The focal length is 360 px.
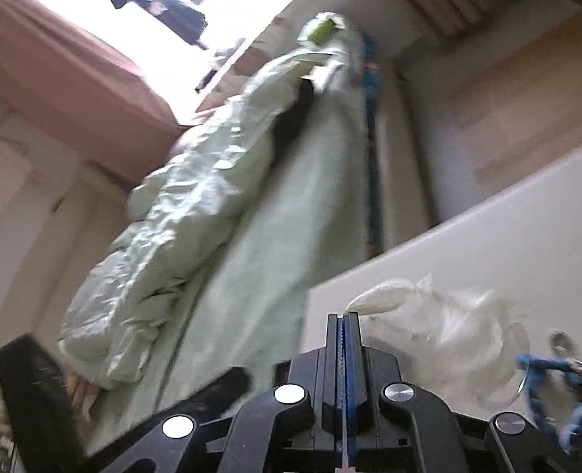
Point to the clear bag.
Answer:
(442, 326)

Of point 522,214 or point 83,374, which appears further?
point 83,374

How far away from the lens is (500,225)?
24.9 cm

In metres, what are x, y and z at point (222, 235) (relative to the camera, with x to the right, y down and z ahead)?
(-0.152, -0.002, 0.780)

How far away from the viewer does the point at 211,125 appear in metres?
1.31

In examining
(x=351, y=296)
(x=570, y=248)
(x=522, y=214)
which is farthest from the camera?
(x=351, y=296)

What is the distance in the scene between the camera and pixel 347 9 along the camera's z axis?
1.37m

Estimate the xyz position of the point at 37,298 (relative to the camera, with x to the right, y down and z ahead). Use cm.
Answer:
(-159.3, 38.0, 178.4)

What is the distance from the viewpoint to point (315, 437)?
0.222ft

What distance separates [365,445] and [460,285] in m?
0.23

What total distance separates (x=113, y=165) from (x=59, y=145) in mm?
561

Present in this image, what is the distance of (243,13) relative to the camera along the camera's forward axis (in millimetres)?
2170

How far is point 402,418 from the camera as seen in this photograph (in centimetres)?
6.8

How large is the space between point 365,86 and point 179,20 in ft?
4.99

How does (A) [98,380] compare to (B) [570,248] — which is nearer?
(B) [570,248]

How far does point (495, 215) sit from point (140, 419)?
797 mm

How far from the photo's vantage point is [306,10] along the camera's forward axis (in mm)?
1411
